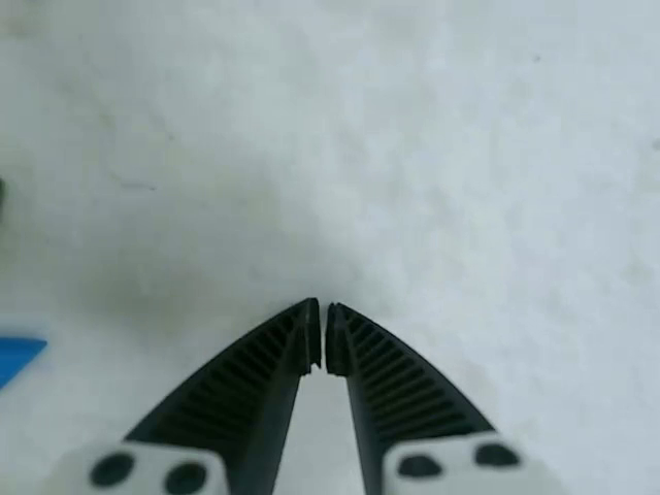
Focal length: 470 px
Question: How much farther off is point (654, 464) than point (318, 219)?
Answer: 0.024 m.

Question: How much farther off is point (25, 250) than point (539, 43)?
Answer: 0.023 m.

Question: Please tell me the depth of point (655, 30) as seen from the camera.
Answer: 0.096 m.

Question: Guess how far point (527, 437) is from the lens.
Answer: 0.136 m.

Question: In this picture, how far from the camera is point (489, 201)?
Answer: 0.111 m.

